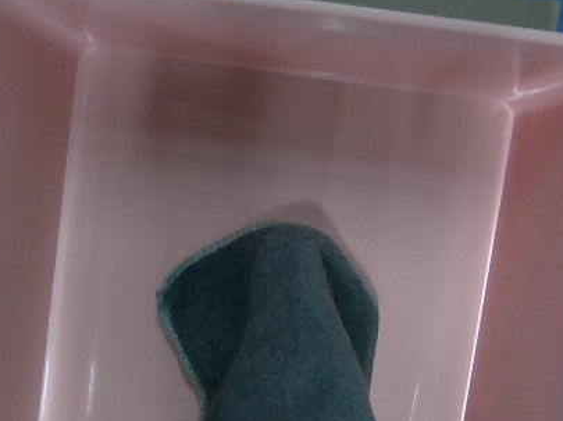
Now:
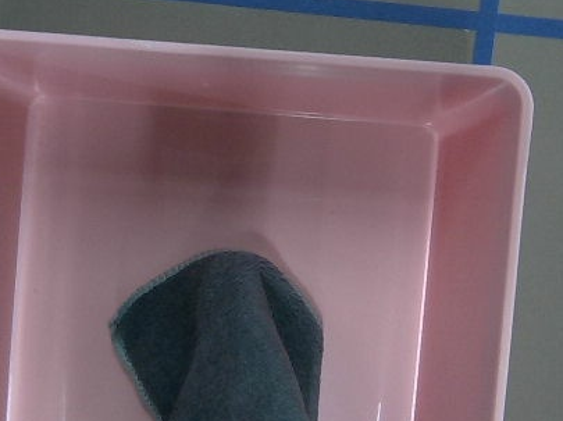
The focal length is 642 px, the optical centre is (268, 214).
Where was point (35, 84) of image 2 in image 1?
[87, 32]
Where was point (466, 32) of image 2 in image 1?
[551, 2]
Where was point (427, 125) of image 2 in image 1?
[503, 100]
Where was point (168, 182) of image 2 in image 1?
[224, 147]
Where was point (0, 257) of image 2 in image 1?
[44, 217]
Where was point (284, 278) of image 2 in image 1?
[341, 254]
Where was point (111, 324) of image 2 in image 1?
[158, 292]
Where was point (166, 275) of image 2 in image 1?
[216, 245]
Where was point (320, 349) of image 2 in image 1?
[374, 330]
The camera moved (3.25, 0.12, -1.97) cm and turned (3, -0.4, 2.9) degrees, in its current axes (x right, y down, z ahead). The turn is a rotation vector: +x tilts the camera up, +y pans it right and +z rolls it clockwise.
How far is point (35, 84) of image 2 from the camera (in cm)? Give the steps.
Same point in image 1: (87, 32)
Lens distortion: small
Without the rotation = (87, 32) rotated by (-3, 0.4, -2.9) degrees = (86, 77)
Parallax in x = 86 - 35 = 51 px
Pixels from centre = 86 - 268 = -182 px
Depth = (focal length * move right - pixels from centre * move ahead) / parallax = (642 * 3.25 - (-182) * (-1.97)) / 51 = (2086.5 - 358.54) / 51 = 1727.96 / 51 = 33.9 cm
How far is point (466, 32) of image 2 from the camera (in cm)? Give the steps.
Same point in image 1: (551, 2)
Lens distortion: small
Without the rotation = (551, 2) rotated by (-3, 0.4, -2.9) degrees = (542, 24)
Parallax in x = 542 - 466 = 76 px
Pixels from centre = 542 - 268 = 274 px
Depth = (focal length * move right - pixels from centre * move ahead) / parallax = (642 * 3.25 - 274 * (-1.97)) / 76 = (2086.5 - (-539.78)) / 76 = 2626.28 / 76 = 34.6 cm
